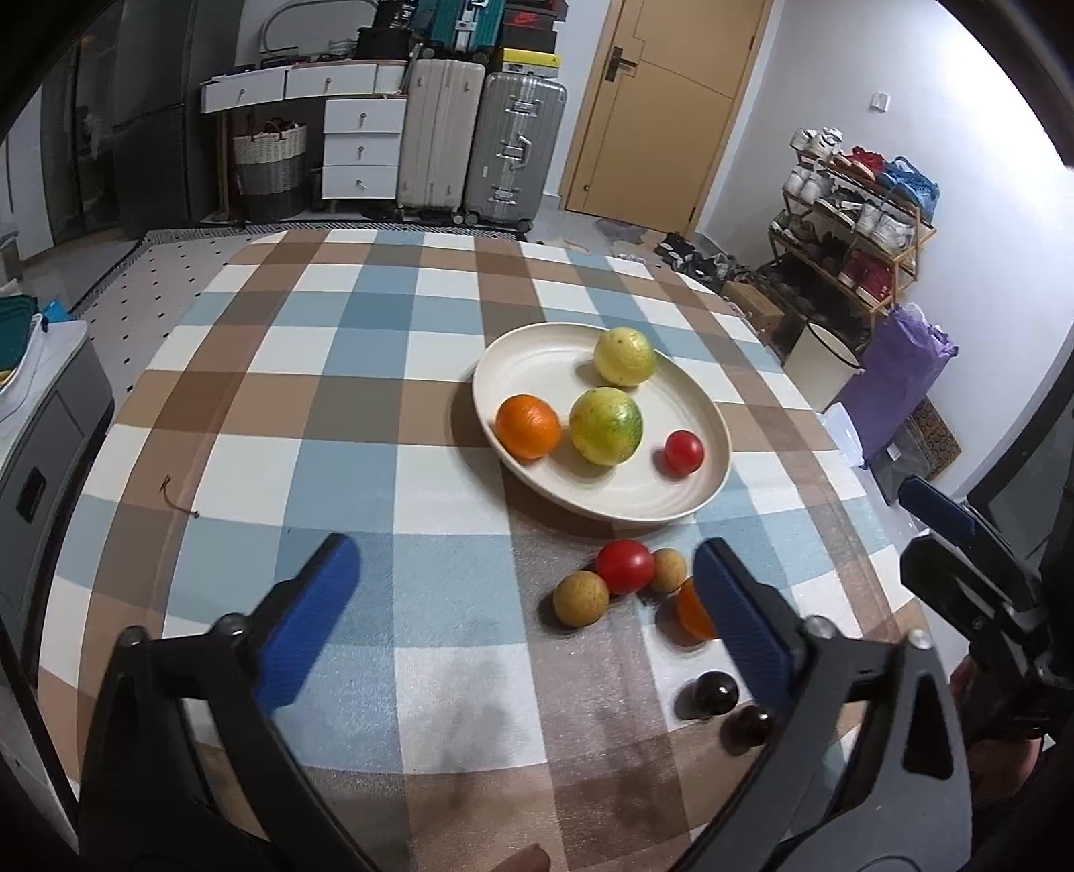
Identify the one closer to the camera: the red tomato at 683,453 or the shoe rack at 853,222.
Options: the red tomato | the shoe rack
the red tomato
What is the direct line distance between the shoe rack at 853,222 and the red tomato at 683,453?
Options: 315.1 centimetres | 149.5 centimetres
149.5 centimetres
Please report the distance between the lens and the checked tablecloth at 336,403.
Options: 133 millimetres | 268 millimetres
268 millimetres
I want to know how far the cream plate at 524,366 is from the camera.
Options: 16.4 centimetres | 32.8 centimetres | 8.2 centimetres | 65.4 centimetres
32.8 centimetres
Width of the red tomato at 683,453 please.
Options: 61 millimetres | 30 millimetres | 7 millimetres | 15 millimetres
30 millimetres
